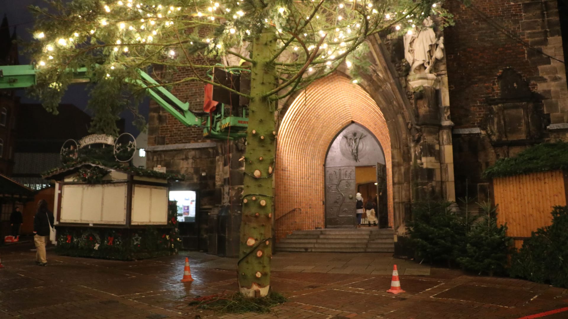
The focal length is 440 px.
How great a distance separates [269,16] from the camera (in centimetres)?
576

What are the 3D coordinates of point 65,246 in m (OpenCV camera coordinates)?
(-6.74, 2.69, 13.64)

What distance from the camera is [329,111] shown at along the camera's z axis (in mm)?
16672

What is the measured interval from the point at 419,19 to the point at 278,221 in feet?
33.3

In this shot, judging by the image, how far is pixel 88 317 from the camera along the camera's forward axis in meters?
5.83

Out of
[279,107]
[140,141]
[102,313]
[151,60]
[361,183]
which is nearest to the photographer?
[102,313]

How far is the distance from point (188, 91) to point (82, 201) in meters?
6.33

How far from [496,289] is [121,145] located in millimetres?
13556

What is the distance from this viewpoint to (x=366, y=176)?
1925 cm

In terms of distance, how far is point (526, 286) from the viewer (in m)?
8.20

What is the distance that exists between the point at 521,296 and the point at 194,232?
1166 cm

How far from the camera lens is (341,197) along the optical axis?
18.0 meters

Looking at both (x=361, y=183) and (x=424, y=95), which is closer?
(x=424, y=95)

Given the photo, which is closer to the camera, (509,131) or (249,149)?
(249,149)

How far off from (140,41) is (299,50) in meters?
3.35

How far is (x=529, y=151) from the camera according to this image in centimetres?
953

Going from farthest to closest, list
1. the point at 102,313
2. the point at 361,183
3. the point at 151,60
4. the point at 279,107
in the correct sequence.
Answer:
the point at 361,183
the point at 279,107
the point at 151,60
the point at 102,313

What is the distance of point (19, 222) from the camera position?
18891mm

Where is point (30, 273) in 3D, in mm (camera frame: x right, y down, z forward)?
(-5495, 2470, 9609)

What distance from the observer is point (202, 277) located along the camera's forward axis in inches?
376

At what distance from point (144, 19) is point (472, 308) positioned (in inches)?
275

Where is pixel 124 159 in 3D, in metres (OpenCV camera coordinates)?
(-5.91, -0.01, 16.38)

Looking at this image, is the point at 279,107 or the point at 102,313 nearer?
the point at 102,313
